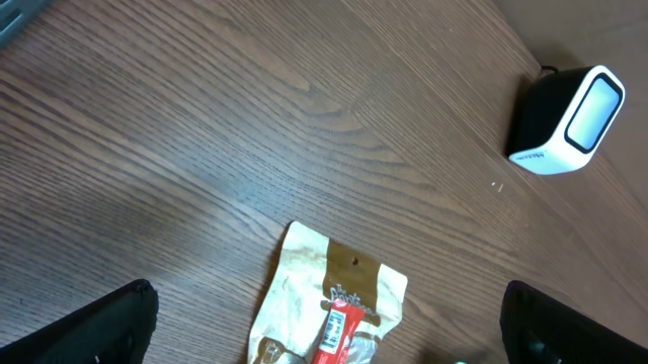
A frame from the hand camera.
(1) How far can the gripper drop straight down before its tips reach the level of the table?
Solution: I'd estimate 0.185m.
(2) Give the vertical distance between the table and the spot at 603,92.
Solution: Its height is 0.087m.
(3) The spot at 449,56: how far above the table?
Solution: It's 0.000m up.
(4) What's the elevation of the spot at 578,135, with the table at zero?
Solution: Its height is 0.069m.
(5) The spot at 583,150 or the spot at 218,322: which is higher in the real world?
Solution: It's the spot at 583,150.
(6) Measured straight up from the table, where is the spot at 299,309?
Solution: It's 0.020m up.
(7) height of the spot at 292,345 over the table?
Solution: Its height is 0.017m.
